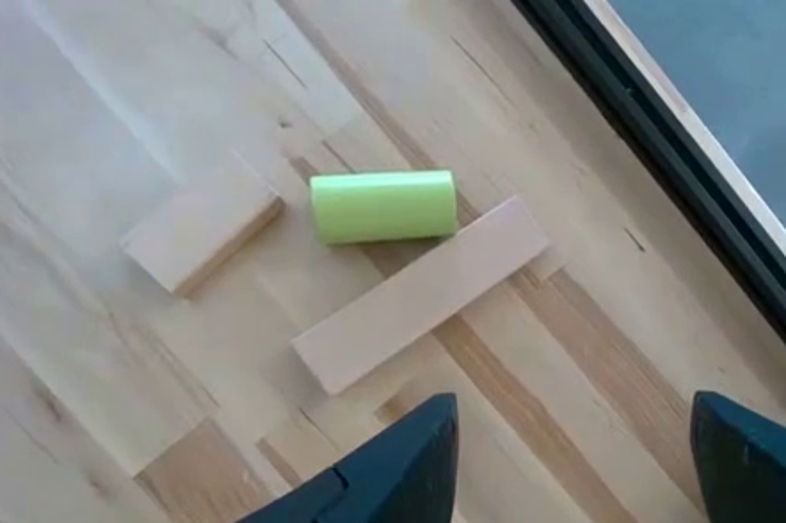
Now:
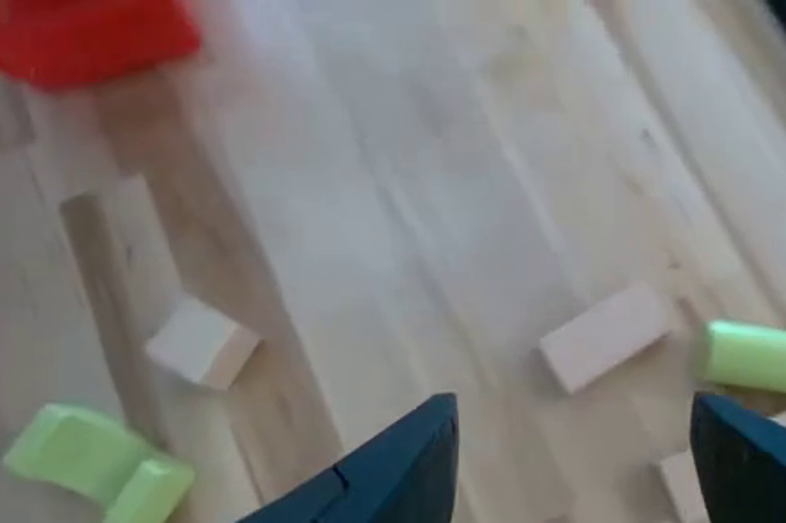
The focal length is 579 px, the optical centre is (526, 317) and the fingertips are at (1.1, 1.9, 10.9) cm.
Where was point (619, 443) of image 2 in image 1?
[257, 331]
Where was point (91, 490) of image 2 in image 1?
out of view
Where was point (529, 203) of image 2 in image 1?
[86, 83]
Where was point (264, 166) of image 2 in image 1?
out of view
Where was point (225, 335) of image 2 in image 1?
out of view
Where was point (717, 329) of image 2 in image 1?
[317, 187]
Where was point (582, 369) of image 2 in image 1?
[183, 261]
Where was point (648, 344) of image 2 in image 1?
[256, 218]
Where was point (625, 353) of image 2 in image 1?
[229, 234]
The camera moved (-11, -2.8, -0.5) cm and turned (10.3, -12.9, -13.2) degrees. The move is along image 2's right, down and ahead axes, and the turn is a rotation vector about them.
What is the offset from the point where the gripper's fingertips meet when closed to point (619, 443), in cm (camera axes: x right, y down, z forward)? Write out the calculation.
Match in image 1: (257, 331)
Lens distortion: small
Corrected for the turn = (257, 331) rotated by (-10.3, 12.9, 13.2) degrees = (392, 387)
Disparity in x = 392 - 619 = -227 px
Pixels from centre = 392 - 526 = -134 px
Depth = (focal length * move right - pixels from centre * move ahead) / disparity = (579 * (-11) - (-134) * (-0.5)) / (-227) = (-6369 - 67) / (-227) = -6436 / (-227) = 28.4 cm
Right of the camera = (x - centre x) * depth / focal length = (619 - 526) * 28.4 / 579 = 4.6 cm
Down from the camera = (y - centre y) * depth / focal length = (443 - 317) * 28.4 / 579 = 6.2 cm
From the fingertips = (right, down, depth) - fingertips = (4.6, 6.2, 28.4) - (1.1, 1.9, 10.9) = (3.5, 4.3, 17.5) cm
Between the fingers? no
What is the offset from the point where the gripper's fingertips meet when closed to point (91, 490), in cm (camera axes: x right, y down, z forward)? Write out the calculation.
Match in image 1: out of view, so can't triangulate
Depth: about 25.1 cm
Right of the camera: about -19.2 cm
Down from the camera: about 7.6 cm
From the fingertips = (right, down, depth) - fingertips = (-19.2, 7.6, 25.1) - (1.1, 1.9, 10.9) = (-20.3, 5.7, 14.2) cm
Between the fingers? no
